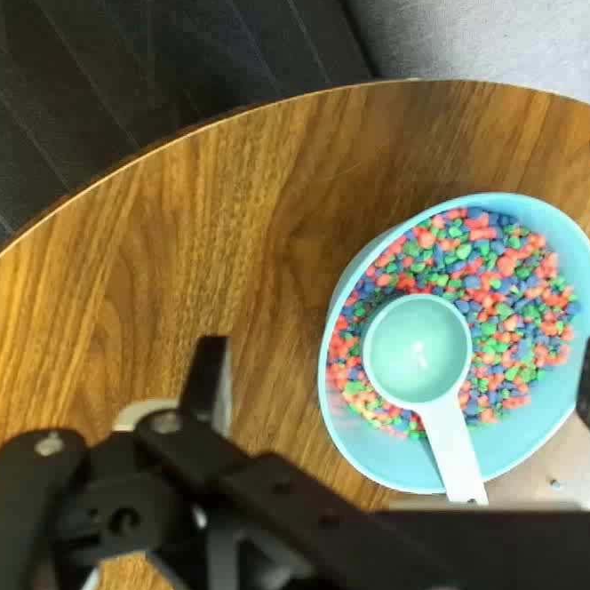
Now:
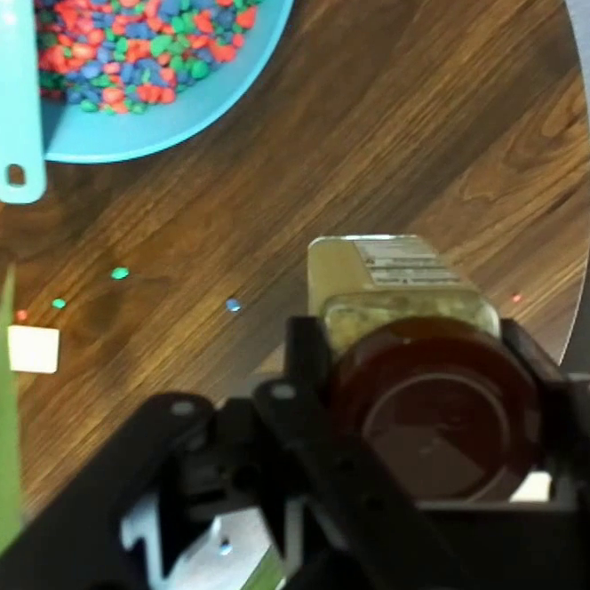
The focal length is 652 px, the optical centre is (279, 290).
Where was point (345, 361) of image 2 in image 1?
moved
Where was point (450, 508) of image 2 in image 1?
on the gripper
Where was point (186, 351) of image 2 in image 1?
hidden
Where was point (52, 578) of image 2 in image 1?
on the gripper
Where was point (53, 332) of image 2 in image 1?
hidden
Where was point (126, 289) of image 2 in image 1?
hidden
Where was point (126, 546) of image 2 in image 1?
on the gripper
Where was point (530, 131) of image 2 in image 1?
out of view
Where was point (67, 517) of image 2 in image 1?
on the gripper
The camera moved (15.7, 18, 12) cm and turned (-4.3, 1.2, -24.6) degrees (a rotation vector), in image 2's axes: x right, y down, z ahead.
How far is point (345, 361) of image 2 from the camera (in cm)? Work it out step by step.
Same point in image 1: it moved, so can't triangulate
Depth ≈ 13.4 cm
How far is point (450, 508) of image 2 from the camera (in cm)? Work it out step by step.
Same point in image 1: it moves with the camera, so can't triangulate
Depth ≈ 9.5 cm
